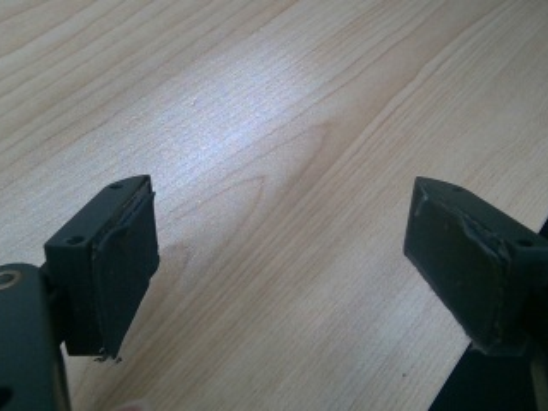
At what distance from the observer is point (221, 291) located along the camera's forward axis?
5.10 inches

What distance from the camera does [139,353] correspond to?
0.384ft

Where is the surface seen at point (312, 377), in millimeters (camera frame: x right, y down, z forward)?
(13, 59, 128)

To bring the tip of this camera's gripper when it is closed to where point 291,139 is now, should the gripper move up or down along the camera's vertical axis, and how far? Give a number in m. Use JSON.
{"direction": "up", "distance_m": 0.023}

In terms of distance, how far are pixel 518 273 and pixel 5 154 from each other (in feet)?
0.50

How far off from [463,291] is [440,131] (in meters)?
0.11

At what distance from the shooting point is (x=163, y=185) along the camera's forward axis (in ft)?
0.45

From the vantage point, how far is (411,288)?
149 millimetres

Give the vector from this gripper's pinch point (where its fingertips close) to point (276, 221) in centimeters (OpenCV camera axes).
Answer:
(0.1, 1.1, 3.5)

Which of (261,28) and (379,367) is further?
(261,28)

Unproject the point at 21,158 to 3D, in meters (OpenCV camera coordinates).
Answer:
(-0.089, -0.017, 0.126)

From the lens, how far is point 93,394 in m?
0.11

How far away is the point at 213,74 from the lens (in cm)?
15.6

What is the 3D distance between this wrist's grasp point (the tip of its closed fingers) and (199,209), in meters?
0.04

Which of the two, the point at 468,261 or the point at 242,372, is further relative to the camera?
the point at 242,372

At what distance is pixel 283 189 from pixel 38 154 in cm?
9.0

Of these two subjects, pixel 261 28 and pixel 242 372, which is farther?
pixel 261 28

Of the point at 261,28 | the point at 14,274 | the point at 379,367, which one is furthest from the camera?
the point at 261,28

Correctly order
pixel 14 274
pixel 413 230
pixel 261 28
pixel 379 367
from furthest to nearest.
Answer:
pixel 261 28 → pixel 379 367 → pixel 413 230 → pixel 14 274

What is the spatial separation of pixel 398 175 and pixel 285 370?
0.307 ft

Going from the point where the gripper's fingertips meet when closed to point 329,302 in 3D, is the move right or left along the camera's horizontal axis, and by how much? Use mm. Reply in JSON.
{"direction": "right", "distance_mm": 20}

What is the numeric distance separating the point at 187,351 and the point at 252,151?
0.08 m

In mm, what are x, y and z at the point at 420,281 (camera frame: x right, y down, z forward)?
(58, 30, 150)

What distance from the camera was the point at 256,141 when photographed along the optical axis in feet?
0.50

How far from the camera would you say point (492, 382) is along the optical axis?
0.14 metres

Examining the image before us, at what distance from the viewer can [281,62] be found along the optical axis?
0.17m
